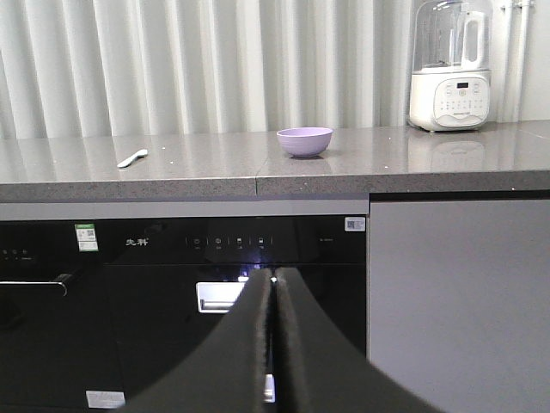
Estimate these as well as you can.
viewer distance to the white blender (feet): 4
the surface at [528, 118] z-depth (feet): 4
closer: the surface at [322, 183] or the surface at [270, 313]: surface at [270, 313]
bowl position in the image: [303, 142]
